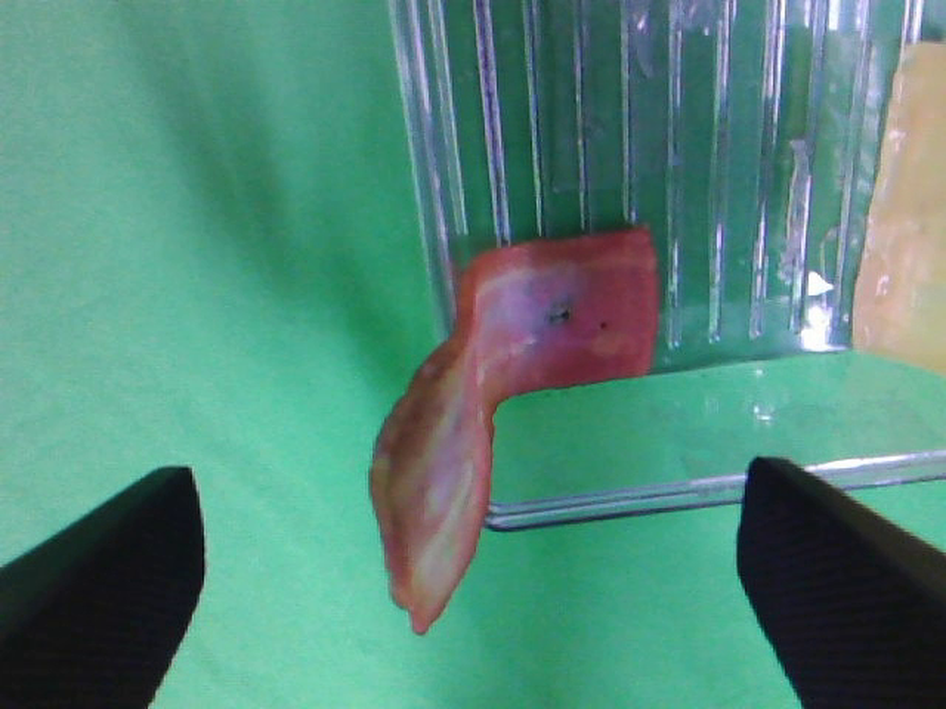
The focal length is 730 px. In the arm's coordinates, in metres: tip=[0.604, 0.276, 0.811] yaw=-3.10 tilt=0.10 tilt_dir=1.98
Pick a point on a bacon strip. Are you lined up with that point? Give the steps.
Bacon strip: at (512, 386)
Going straight down, the gripper lands at: (466, 464)
Error right in the picture ≈ 0.015 m
Error up in the picture ≈ -0.019 m (measured parallel to the ground, though from here the point appears above the landing spot)
Picture right, in the arm's axes = (cos(yaw), sin(yaw)) = (cos(-3.10), sin(-3.10)) = (-0.999, -0.042)
Picture up, in the arm's axes = (-sin(yaw), cos(yaw)) = (0.042, -0.999)
Move = error right × picture right + error up × picture up = 0.015 × (-0.999, -0.042) + (-0.019) × (0.042, -0.999) = (-0.016, 0.018) m
New position = tip + move = (0.604, 0.276) + (-0.016, 0.018) = (0.588, 0.294) m
Distance to move = √((-0.016)² + 0.018²) = 0.024 m
Lined up (within 0.02 m)? 0.024 ≥ 0.02, so no
